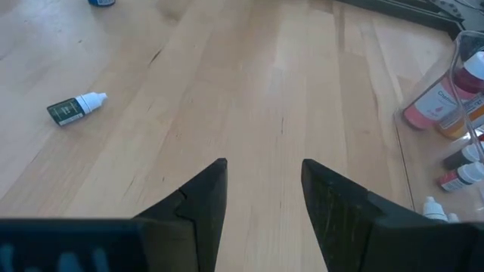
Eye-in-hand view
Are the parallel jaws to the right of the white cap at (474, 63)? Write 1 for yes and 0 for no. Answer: 0
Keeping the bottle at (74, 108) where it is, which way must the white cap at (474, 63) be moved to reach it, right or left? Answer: Left
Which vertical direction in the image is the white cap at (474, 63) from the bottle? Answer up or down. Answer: Up
